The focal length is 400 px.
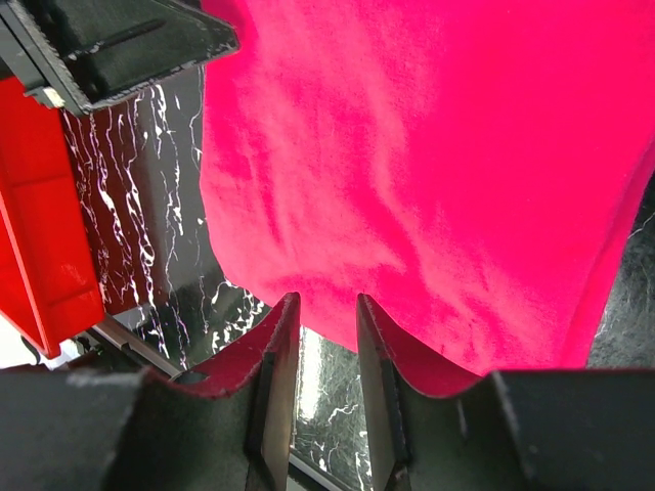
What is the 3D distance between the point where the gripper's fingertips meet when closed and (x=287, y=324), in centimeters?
4.0

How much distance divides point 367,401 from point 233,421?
65mm

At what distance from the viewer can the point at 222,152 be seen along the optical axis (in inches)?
10.07

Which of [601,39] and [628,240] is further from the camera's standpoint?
[628,240]

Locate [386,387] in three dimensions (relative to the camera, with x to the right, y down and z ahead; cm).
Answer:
(1.0, 2.5, 7.3)

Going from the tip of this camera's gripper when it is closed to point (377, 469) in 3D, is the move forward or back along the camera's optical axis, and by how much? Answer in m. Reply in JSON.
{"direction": "back", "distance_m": 0.060}

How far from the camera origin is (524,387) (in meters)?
0.033

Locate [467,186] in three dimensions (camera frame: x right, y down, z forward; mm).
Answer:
(60, -28, 176)

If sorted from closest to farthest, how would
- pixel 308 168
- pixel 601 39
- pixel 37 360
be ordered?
1. pixel 601 39
2. pixel 308 168
3. pixel 37 360

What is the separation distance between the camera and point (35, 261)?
43.3 cm

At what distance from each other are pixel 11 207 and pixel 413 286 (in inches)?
16.32

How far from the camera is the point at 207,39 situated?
0.202 meters

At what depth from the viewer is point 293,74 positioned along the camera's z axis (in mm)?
210

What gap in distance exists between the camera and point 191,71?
286mm

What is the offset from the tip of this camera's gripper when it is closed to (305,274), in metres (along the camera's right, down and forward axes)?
(-0.015, -0.004, 0.103)

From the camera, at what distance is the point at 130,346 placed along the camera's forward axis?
523 mm

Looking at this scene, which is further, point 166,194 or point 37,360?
point 37,360

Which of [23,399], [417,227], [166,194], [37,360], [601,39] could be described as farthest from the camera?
[37,360]

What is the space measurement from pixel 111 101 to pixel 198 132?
4.37 inches

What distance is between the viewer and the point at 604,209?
0.487 ft

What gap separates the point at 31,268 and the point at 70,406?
1.641ft

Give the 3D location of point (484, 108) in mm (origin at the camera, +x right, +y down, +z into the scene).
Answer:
(63, -58, 163)

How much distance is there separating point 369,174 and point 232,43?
3.90 inches

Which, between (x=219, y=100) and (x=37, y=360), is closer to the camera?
(x=219, y=100)

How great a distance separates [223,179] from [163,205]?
0.133 m

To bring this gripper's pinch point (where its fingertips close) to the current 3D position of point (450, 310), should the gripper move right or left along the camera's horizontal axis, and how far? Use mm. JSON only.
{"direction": "right", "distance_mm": 61}

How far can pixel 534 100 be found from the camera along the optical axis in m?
0.152
